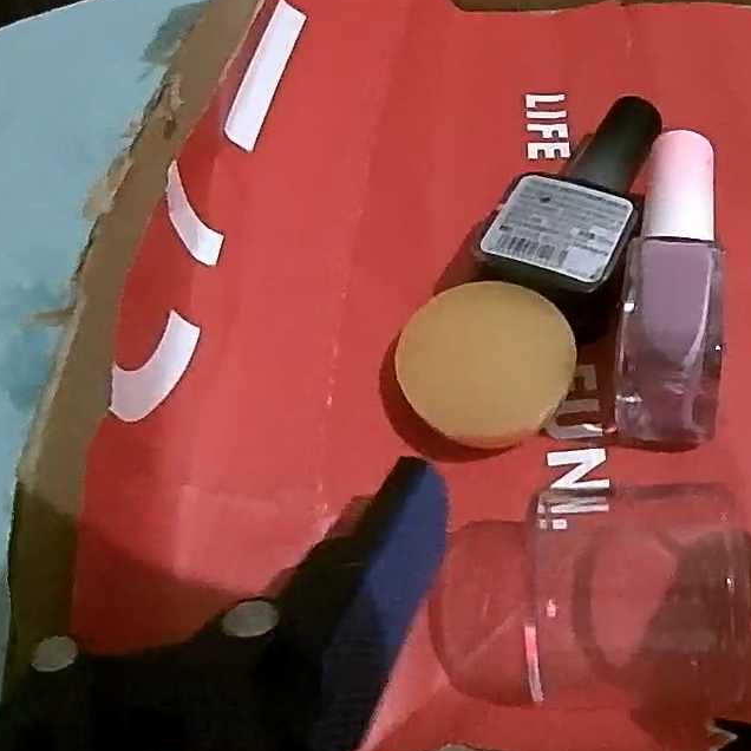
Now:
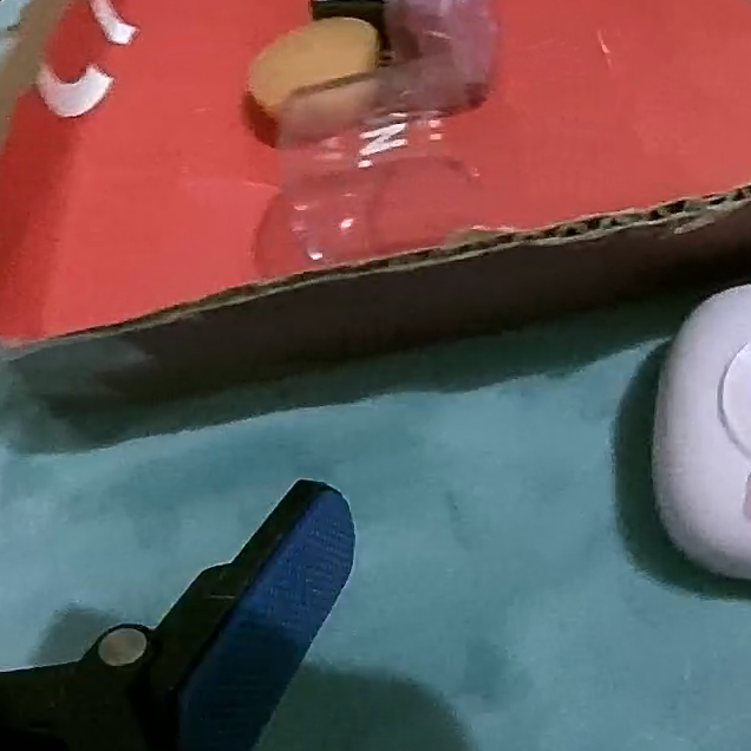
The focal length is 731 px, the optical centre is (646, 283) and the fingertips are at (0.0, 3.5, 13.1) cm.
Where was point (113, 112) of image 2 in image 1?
[203, 392]
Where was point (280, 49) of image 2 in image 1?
[441, 327]
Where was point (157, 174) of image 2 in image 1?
[269, 510]
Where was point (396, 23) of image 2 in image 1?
[623, 354]
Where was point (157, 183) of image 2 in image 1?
[271, 528]
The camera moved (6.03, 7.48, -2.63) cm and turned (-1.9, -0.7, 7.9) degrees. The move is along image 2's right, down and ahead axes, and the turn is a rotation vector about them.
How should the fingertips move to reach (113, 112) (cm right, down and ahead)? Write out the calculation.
In image 1: (203, 392)
Lens distortion: too large to triangulate
Depth ≈ 15.3 cm
Right of the camera ≈ -14.2 cm
Down from the camera ≈ -4.6 cm
Offset = (right, down, depth) - fingertips = (-14.2, -4.6, 15.3) - (0.0, 3.5, 13.1) = (-14.2, -8.1, 2.2) cm
Would the fingertips close on that exact spot? no
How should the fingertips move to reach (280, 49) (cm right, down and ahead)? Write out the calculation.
In image 1: (441, 327)
Lens distortion: too large to triangulate
Depth ≈ 17.4 cm
Right of the camera ≈ -10.0 cm
Down from the camera ≈ -6.4 cm
Offset = (right, down, depth) - fingertips = (-10.0, -6.4, 17.4) - (0.0, 3.5, 13.1) = (-10.0, -9.9, 4.3) cm
Would the fingertips close on that exact spot? no
